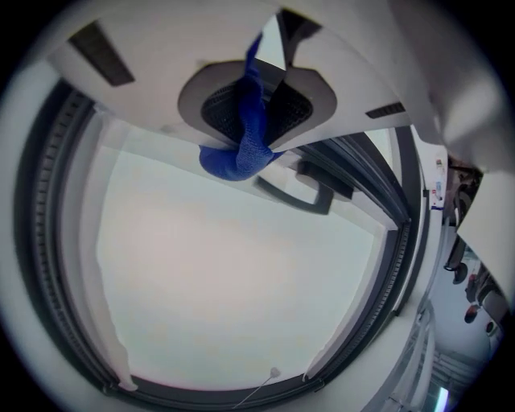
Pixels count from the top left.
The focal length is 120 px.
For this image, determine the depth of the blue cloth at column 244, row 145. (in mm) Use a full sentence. The picture puts the blue cloth at column 244, row 145 at a depth of 84 mm.
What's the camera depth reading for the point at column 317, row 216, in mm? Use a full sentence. The range from the camera to the point at column 317, row 216 is 202 mm.
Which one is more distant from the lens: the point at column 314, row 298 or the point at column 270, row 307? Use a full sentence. As for the point at column 314, row 298 and the point at column 270, row 307, the farther away is the point at column 314, row 298.
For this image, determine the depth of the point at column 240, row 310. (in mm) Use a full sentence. The z-distance from the camera to the point at column 240, row 310 is 166 mm.
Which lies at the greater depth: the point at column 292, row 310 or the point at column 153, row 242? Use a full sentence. Given the point at column 292, row 310 and the point at column 153, row 242, the farther one from the lens is the point at column 292, row 310.
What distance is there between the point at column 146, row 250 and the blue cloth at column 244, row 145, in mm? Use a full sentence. A straight line from the point at column 146, row 250 to the blue cloth at column 244, row 145 would be 181 mm long.
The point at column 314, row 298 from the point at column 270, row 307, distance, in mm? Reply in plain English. Straight-line distance, the point at column 314, row 298 to the point at column 270, row 307: 107 mm.
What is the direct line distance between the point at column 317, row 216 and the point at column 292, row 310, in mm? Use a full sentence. The vector from the point at column 317, row 216 to the point at column 292, row 310 has a length of 193 mm.
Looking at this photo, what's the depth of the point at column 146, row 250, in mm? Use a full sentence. The camera is separated from the point at column 146, row 250 by 127 mm.
